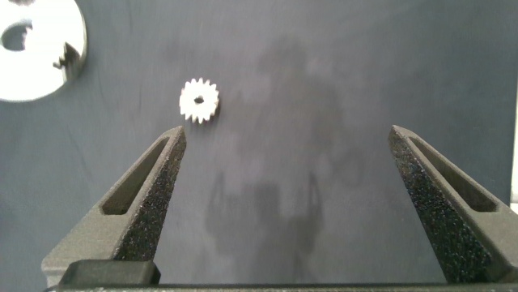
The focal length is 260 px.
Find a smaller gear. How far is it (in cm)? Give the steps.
Position in the image: (198, 97)
Opposite edges: (192, 121), (204, 83)
Size in pixels = sqrt((204 - 192)^2 + (121 - 83)^2) = 40 px
Real size: about 4.5 cm
Depth = focal length * real size / size in pixels = 260 * 4.5 / 40 = 29.2 cm
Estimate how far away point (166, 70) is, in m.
0.316
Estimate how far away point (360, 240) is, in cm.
30.1
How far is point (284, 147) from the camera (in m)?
0.311
